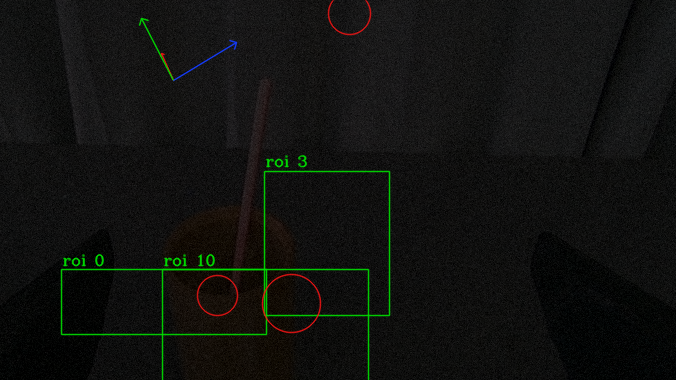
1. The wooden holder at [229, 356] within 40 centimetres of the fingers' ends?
yes
